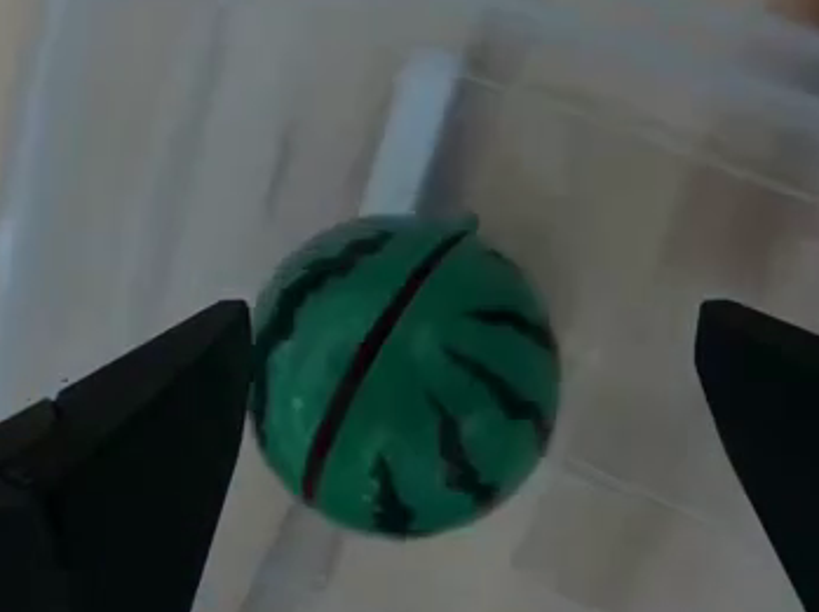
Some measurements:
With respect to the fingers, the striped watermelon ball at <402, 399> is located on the left.
